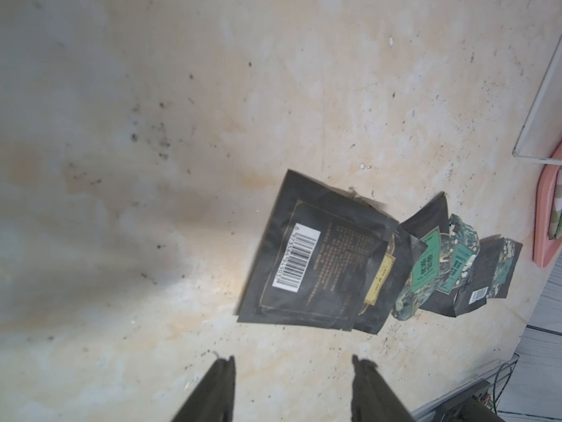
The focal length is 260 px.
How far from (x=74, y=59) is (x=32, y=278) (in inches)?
2.67

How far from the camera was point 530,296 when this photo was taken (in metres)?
0.50

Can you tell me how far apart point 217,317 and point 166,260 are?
4.1 cm

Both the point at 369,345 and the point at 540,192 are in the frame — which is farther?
the point at 540,192

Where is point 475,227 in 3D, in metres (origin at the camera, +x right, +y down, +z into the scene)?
(0.204, 0.016, 0.272)

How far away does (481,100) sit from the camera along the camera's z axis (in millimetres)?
210

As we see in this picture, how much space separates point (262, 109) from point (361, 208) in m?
0.08

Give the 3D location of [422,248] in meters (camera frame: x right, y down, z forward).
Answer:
(0.114, 0.029, 0.210)

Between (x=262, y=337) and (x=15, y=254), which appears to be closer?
(x=15, y=254)

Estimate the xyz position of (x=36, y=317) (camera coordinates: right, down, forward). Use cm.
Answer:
(-8.6, 3.5, 9.2)

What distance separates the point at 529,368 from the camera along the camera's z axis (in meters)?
0.57

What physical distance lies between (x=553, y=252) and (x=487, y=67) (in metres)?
0.43

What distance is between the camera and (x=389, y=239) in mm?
185

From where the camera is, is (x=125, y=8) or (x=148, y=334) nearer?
(x=125, y=8)

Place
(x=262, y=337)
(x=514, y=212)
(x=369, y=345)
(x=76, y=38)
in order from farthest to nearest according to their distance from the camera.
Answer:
(x=514, y=212) > (x=369, y=345) > (x=262, y=337) > (x=76, y=38)

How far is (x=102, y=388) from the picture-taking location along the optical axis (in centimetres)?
11.1

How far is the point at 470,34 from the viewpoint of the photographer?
18.0 cm

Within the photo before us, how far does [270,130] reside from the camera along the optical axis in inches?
4.78

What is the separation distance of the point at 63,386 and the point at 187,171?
0.09 metres

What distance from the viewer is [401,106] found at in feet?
0.54

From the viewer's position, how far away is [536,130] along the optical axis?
284 mm

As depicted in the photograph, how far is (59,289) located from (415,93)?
204 mm

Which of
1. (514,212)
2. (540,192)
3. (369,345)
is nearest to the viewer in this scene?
(369,345)
